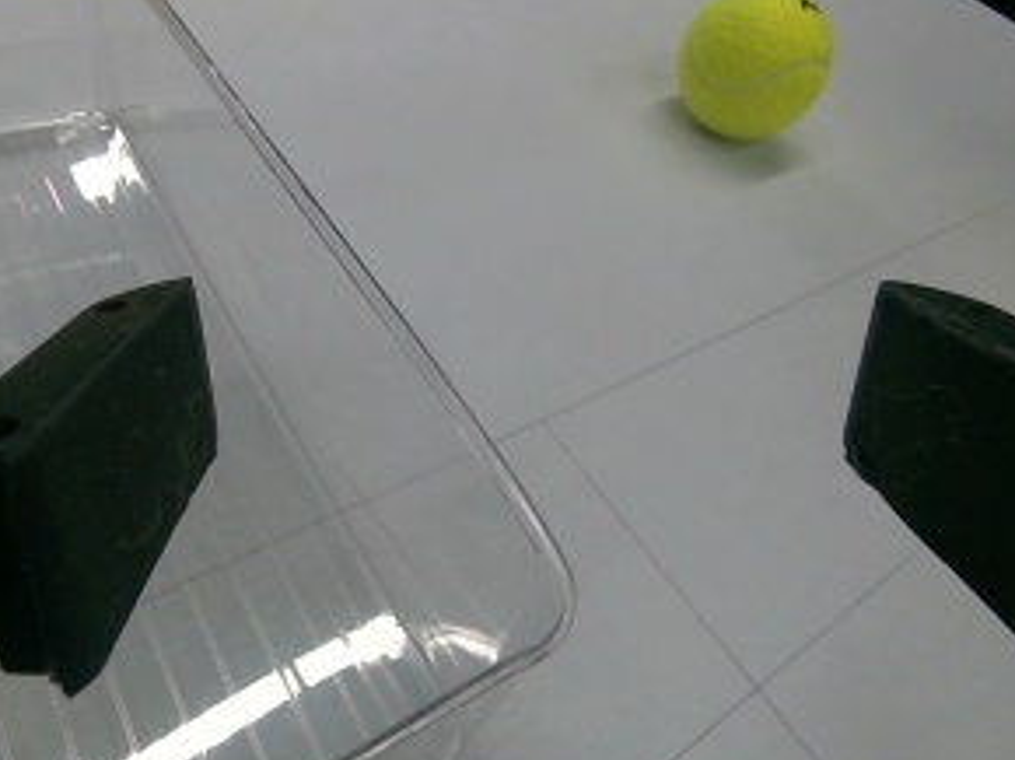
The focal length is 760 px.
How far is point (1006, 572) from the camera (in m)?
0.076
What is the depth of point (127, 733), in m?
0.150
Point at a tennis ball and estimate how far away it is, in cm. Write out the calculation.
Pixel: (757, 40)
Edges: (680, 59), (831, 59)
Size in pixels = 831 − 680 = 151 px
True size ≈ 6.3 cm
Distance = focal length × true size ÷ size in pixels = 760 × 6.3 ÷ 151 = 31.7 cm
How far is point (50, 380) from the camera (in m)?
0.073
